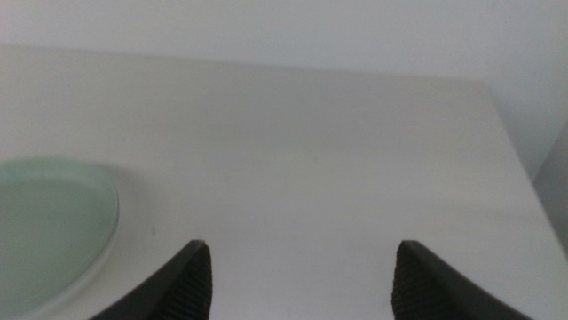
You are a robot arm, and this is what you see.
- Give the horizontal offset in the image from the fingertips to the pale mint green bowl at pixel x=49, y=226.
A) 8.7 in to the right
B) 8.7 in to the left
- B) 8.7 in to the left
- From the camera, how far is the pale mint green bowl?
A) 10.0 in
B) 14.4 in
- B) 14.4 in
